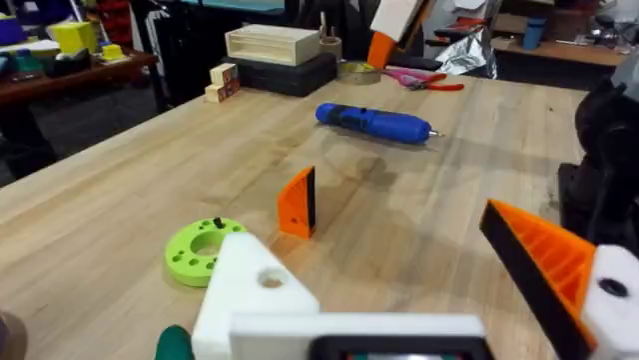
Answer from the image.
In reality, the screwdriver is 4.1 centimeters wide.
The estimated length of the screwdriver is 21.8 centimeters.
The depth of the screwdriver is 58.9 centimeters.
